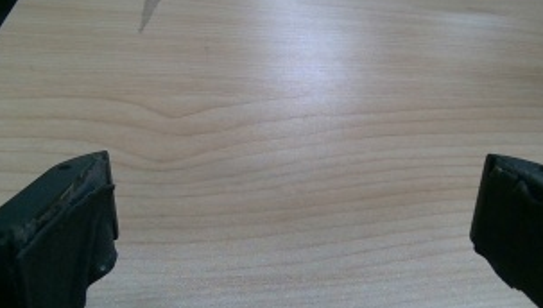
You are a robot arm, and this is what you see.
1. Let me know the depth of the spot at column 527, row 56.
23.4 cm.
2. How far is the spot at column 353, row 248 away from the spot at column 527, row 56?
18.3 cm.
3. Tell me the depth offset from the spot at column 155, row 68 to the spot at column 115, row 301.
-7.4 cm.
